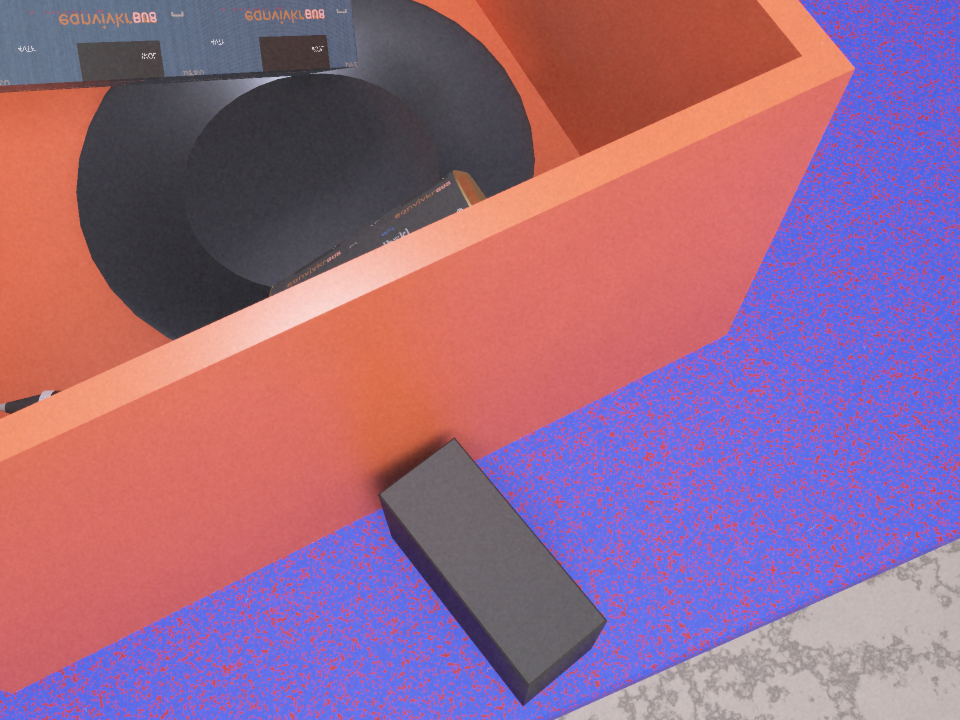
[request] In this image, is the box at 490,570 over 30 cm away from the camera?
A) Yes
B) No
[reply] A) Yes
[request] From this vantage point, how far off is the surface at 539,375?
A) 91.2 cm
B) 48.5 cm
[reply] B) 48.5 cm
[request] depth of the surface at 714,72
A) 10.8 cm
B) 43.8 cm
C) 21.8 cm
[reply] B) 43.8 cm
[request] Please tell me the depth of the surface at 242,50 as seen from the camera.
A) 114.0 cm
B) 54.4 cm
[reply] B) 54.4 cm
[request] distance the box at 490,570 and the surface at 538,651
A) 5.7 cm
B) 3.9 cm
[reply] B) 3.9 cm
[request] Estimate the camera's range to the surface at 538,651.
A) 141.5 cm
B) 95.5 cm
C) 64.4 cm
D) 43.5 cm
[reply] D) 43.5 cm
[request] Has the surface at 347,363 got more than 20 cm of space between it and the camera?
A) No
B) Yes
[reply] B) Yes
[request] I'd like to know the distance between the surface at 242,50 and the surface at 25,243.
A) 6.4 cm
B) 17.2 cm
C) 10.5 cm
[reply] B) 17.2 cm
